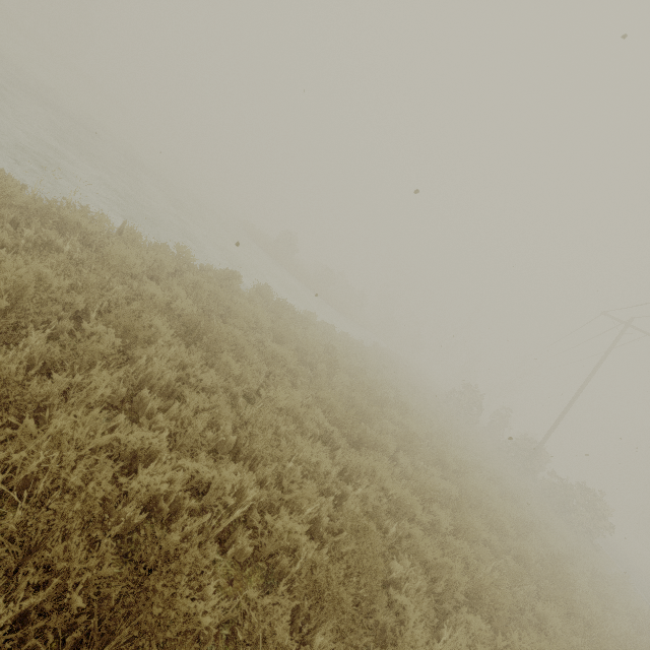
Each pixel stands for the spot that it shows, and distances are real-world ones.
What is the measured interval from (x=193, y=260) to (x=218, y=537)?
275 inches

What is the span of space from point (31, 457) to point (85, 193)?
9.33 metres

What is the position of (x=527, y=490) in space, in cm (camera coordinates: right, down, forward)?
(975, 794, 1564)

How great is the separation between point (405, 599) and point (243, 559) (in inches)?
79.3

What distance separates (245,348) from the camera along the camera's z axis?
252 inches

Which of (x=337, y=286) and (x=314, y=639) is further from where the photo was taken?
(x=337, y=286)

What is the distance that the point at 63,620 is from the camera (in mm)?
1798

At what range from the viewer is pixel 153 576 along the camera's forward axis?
238cm

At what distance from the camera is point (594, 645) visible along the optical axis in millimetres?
5797

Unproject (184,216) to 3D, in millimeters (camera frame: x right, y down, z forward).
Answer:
(-7033, -5408, 16250)

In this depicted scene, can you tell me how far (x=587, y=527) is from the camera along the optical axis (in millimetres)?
17234

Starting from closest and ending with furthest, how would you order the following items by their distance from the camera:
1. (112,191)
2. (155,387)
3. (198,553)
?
(198,553), (155,387), (112,191)

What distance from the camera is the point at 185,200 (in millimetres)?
20625

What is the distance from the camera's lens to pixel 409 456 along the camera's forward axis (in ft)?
28.6

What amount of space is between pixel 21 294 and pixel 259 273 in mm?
15321

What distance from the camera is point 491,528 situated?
8.45 metres

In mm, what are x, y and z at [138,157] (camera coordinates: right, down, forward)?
(-12302, -11028, 21453)

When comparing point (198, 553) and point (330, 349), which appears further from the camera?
point (330, 349)

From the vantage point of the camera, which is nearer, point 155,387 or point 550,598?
point 155,387

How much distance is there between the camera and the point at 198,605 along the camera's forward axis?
218 centimetres

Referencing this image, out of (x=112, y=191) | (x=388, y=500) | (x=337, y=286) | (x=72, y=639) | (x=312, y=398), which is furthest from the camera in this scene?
(x=337, y=286)

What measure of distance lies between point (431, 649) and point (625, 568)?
27071mm
